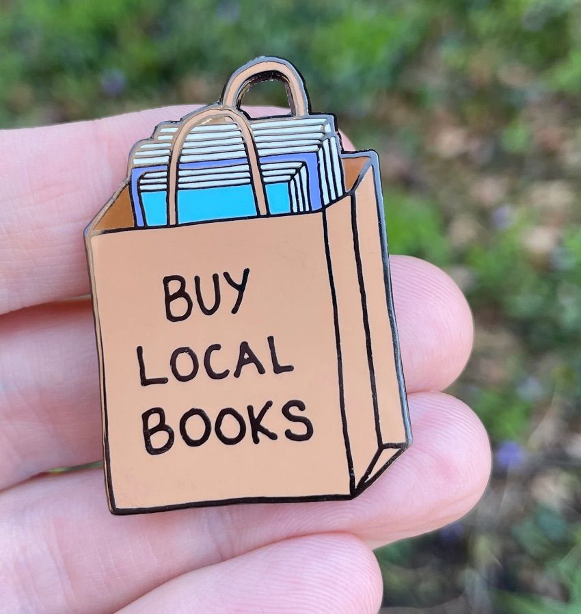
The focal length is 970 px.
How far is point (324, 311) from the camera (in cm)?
10.5
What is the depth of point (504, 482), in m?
0.142
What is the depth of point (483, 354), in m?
0.149
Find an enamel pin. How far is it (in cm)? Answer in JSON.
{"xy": [246, 310], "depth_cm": 10.6}
